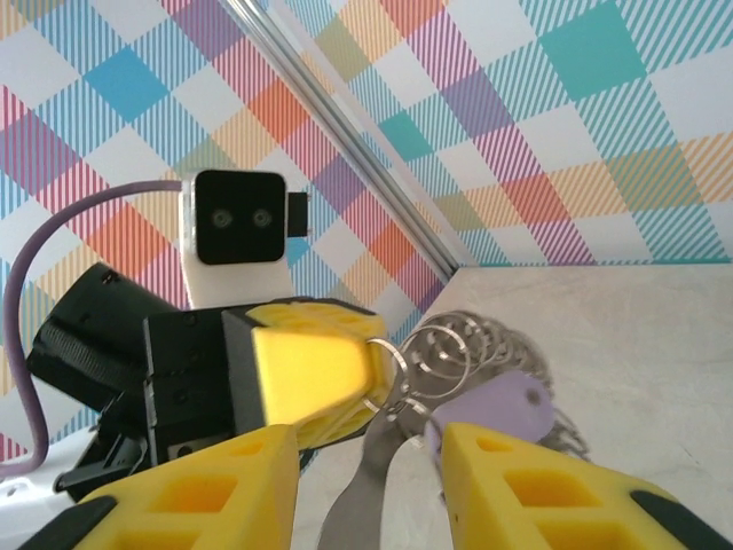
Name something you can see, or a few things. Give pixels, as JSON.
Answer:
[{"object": "grey metal blade", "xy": [368, 494]}, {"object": "hanging rings", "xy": [452, 344]}]

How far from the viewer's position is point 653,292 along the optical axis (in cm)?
58.1

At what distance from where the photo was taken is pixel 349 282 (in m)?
0.895

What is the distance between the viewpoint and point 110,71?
2.256 ft

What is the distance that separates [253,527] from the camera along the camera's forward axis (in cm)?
6.1

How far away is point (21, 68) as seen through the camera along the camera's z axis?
63.3cm

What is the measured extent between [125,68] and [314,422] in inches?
29.90

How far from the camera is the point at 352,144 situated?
34.27 inches

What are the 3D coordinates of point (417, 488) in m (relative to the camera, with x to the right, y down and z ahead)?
(0.074, 0.280, 0.591)

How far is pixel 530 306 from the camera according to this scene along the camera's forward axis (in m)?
0.716

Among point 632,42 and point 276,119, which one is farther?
point 276,119

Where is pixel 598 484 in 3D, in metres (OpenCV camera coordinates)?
(0.034, 0.030, 0.064)

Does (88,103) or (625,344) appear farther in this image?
(88,103)

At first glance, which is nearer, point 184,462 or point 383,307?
point 184,462

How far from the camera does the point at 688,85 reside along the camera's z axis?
17.66 inches

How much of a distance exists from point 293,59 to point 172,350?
0.761m

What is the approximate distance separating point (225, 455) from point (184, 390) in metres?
0.113

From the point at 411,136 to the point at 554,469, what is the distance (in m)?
0.762
